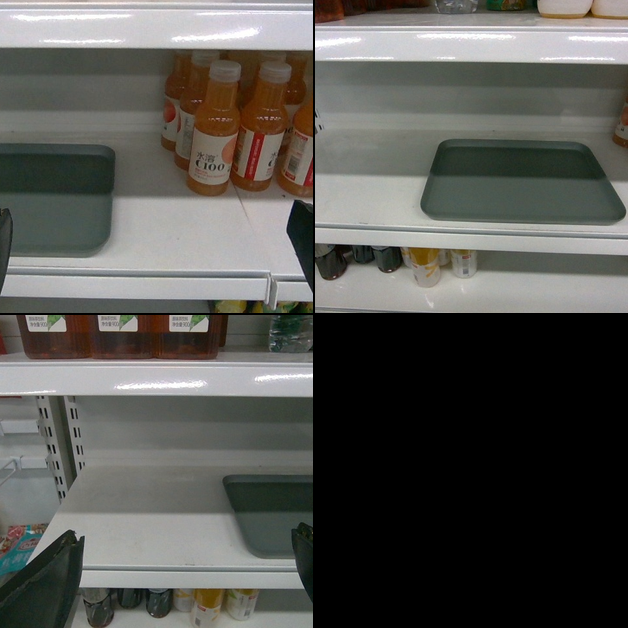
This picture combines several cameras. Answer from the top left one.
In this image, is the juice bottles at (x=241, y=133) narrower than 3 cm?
no

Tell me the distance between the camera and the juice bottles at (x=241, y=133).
around 50.5 cm

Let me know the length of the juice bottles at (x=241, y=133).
around 20.2 cm

